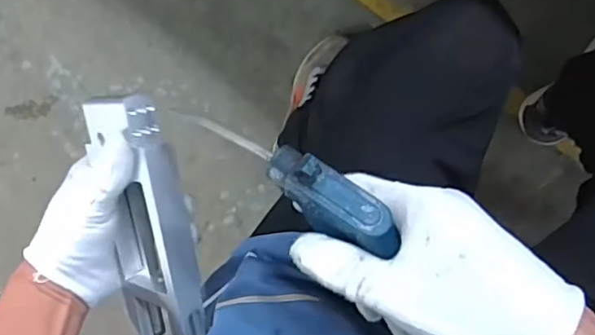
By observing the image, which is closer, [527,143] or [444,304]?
[444,304]

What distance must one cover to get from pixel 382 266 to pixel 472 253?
0.158 ft

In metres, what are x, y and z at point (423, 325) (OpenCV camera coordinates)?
(0.059, 0.074, 0.257)

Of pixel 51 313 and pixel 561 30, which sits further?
pixel 561 30

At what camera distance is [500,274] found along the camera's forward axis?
27.5 cm

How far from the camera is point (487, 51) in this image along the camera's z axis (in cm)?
46.9

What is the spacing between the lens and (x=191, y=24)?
0.96 metres

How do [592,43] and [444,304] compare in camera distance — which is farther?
[592,43]

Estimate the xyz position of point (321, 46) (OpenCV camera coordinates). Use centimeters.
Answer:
(4.1, -20.0, 91.8)

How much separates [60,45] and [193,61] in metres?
0.24

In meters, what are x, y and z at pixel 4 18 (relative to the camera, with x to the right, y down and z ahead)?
(-0.515, -0.261, 0.974)

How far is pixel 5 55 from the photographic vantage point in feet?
3.21

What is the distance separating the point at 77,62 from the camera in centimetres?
97.7

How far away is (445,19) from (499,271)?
0.28 m

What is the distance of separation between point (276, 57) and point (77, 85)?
1.172ft

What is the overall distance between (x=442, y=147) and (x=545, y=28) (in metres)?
0.60

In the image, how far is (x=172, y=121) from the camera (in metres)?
0.96

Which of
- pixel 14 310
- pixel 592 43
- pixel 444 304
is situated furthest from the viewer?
pixel 592 43

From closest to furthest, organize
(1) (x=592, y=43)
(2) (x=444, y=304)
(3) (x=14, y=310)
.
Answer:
(2) (x=444, y=304)
(3) (x=14, y=310)
(1) (x=592, y=43)

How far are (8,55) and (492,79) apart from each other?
855 mm

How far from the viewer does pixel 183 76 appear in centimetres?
97.0

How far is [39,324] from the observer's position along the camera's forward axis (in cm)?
36.8

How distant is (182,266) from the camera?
38.3cm
